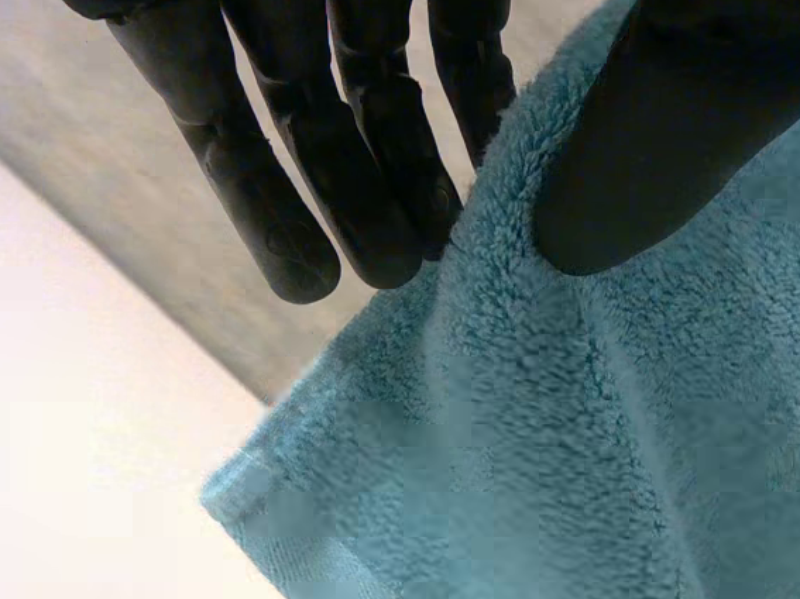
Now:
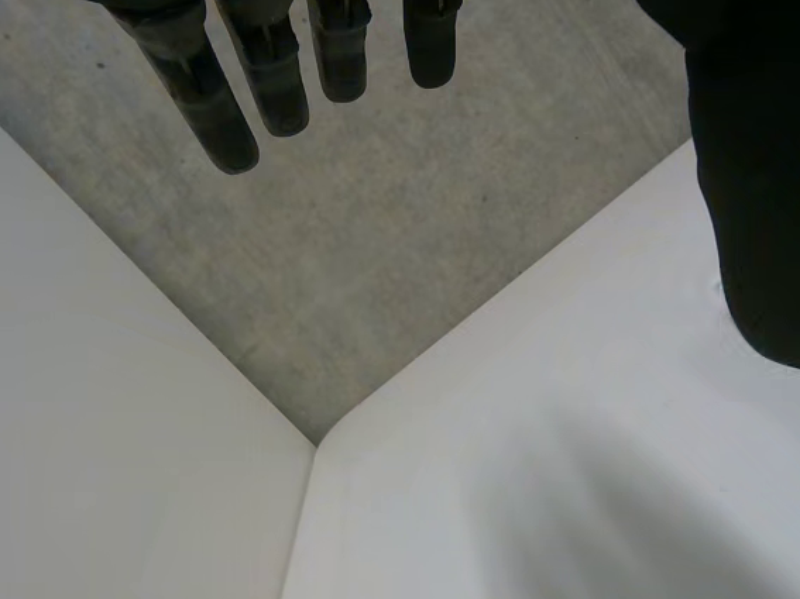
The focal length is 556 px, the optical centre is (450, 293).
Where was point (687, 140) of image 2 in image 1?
hidden
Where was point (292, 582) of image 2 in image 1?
out of view
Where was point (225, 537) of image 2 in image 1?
out of view
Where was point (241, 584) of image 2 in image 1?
out of view
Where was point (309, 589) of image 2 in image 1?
out of view
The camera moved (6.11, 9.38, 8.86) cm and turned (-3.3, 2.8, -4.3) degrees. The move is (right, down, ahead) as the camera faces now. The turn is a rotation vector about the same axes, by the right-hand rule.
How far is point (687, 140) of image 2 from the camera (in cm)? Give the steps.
Match in image 1: hidden, so can't triangulate
Depth ≈ 67.1 cm
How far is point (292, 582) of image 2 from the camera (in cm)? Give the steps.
Match in image 1: out of view, so can't triangulate
Depth ≈ 44.9 cm
